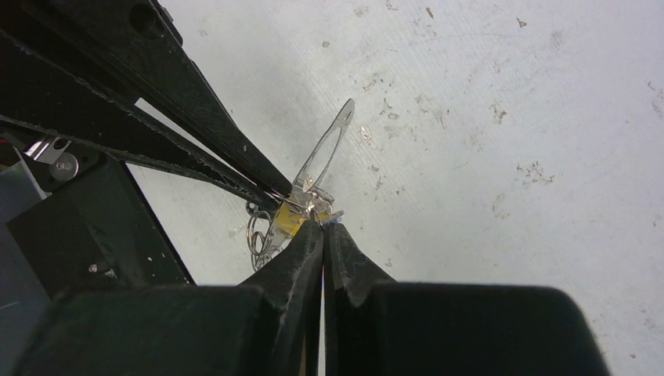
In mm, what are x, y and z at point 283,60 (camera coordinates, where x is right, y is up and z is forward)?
(-47, 129, 345)

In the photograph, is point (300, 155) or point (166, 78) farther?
point (300, 155)

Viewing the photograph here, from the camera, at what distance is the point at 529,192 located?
1.105 ft

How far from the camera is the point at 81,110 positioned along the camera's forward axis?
0.09 m

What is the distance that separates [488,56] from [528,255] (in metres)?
0.20

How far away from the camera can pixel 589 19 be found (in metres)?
0.34

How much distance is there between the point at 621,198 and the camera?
0.33 meters

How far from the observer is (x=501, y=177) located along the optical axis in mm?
338

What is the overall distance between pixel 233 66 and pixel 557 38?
12.96 inches

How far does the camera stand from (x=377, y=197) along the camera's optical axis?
0.34 metres

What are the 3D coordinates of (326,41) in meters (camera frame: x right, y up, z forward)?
(-0.003, 0.148, 0.344)

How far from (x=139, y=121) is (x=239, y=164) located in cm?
3.5

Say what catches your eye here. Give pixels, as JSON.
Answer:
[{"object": "keyring", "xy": [324, 150]}]

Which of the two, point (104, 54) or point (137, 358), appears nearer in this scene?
point (137, 358)

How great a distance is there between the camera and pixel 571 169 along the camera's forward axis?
336 mm

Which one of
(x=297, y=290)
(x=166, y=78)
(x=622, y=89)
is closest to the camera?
(x=297, y=290)

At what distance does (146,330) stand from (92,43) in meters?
0.09

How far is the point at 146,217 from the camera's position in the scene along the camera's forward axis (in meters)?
0.35
